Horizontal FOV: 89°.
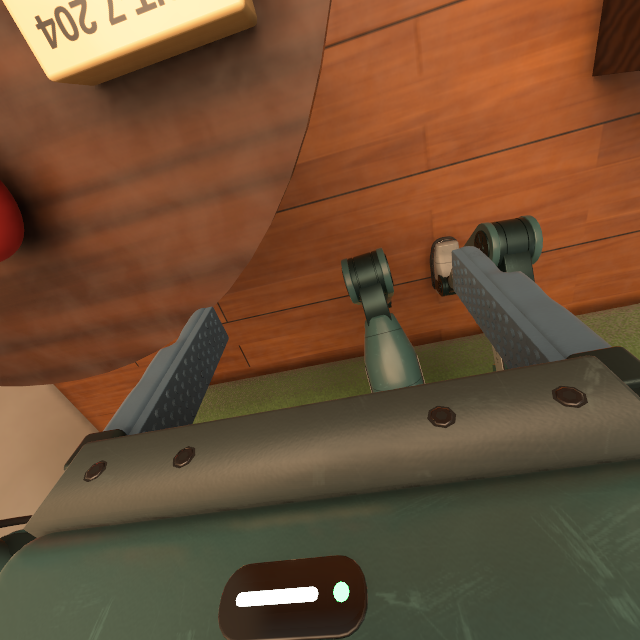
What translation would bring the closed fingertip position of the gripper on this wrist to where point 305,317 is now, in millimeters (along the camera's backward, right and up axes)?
(-1122, -62, -1)

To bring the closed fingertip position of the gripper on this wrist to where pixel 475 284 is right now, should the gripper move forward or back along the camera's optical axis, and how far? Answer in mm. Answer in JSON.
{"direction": "back", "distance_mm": 35}

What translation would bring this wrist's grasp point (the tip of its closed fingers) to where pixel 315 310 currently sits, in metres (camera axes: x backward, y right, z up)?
(-1.104, -0.022, 0.026)

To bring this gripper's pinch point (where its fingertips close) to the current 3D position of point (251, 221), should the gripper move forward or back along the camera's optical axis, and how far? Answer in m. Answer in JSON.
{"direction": "forward", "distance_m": 0.160}

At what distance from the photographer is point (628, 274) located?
1147mm

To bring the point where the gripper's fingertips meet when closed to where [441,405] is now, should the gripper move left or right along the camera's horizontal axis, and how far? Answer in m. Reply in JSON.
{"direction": "right", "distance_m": 0.017}

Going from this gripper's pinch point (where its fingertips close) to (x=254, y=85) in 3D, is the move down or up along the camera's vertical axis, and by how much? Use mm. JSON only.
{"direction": "up", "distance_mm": 174}

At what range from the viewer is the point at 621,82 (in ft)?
2.799

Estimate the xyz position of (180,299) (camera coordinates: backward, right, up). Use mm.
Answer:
(-362, -156, 23)

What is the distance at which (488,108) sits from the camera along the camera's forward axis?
89.0 cm

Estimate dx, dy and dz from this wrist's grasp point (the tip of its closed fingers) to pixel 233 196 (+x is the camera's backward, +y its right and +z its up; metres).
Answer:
(-0.148, -0.085, 0.104)

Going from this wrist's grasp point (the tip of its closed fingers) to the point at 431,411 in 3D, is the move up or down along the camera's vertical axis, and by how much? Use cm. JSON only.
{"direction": "down", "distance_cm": 2.7}

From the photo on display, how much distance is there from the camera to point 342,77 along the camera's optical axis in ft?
2.821

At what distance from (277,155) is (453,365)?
1.006 m

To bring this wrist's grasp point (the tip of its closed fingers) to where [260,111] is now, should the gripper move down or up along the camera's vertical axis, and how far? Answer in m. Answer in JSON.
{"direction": "up", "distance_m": 0.159}

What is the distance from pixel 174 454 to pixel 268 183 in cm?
27.4

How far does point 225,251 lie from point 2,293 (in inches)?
10.29

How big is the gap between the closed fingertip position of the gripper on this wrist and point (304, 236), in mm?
985

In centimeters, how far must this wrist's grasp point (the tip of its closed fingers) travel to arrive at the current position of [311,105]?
19.8

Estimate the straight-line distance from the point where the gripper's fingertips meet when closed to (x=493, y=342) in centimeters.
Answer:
7.1
